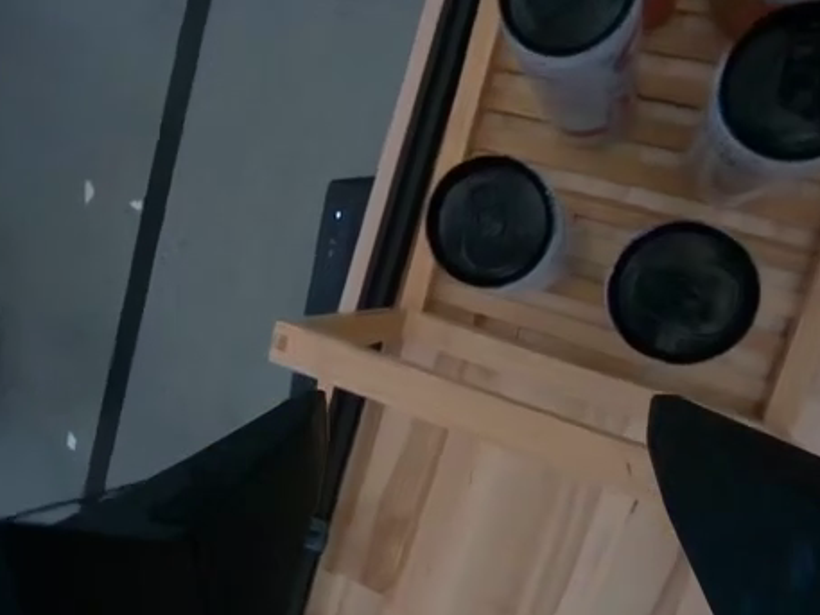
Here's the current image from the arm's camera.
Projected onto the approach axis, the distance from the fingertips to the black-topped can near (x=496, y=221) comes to 0.142m.
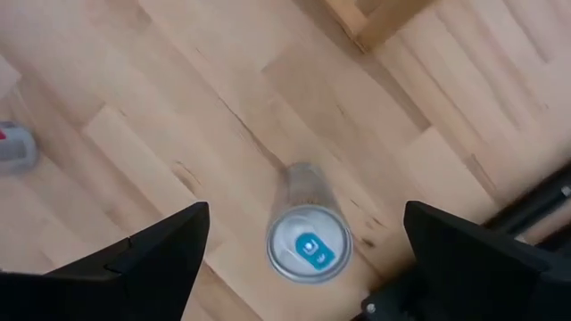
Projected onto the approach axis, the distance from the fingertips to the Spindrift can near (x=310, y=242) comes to 0.046m.
